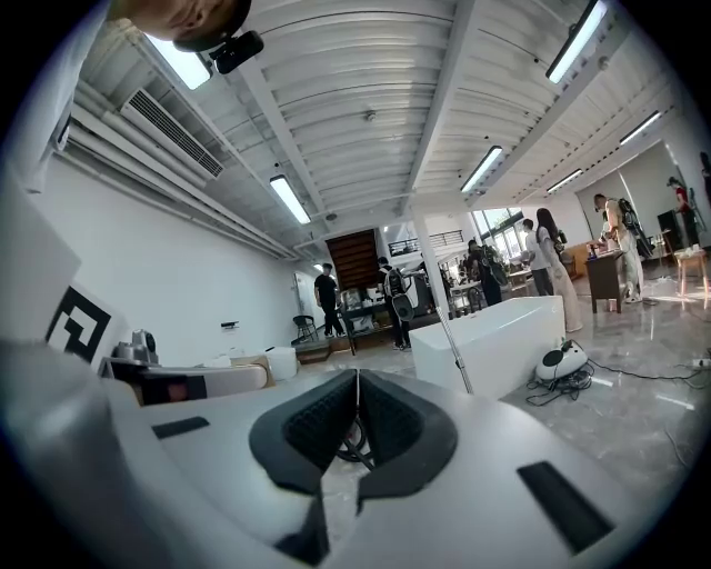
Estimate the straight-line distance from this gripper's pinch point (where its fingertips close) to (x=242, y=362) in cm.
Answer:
181.9

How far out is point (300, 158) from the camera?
1.680 m

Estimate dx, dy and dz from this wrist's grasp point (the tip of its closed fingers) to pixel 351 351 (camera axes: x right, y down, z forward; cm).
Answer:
(-10.6, 120.7, 298.2)

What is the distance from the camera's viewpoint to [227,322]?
2.012 meters

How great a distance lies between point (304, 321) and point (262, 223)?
2.451 metres

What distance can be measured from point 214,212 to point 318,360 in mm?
3017

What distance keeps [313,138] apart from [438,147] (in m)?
1.759

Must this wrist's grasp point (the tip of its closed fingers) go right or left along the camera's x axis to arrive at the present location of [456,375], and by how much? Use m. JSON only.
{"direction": "right", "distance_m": 0.658}

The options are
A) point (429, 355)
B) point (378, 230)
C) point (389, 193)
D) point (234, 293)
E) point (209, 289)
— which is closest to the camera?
point (429, 355)

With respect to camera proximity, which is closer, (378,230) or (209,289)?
(209,289)

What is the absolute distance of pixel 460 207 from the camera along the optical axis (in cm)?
366.3

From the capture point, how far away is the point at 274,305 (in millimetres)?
3523

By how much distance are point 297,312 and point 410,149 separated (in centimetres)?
455.5

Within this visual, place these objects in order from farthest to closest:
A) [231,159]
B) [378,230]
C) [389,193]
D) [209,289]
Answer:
[378,230], [389,193], [209,289], [231,159]

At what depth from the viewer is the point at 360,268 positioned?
5.130m

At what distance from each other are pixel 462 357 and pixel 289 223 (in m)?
3.621

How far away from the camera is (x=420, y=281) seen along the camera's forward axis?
12.985 ft

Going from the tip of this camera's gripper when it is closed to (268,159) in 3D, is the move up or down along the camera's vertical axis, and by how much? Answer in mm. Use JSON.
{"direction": "up", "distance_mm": 1605}

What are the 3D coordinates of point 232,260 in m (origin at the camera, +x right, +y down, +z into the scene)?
(-2.108, -0.429, 2.444)

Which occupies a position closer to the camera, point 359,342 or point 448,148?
point 448,148

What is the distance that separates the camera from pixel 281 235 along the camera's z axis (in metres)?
3.628

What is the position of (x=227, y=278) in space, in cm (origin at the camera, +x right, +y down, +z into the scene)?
(-204.0, -11.9, 224.6)

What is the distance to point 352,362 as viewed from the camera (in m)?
2.697

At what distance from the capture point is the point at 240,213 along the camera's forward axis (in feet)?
8.010

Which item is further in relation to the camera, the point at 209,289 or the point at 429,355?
the point at 209,289

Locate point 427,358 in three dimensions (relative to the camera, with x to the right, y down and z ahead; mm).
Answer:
(555, 578, 1225)

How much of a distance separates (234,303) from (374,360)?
241.5cm
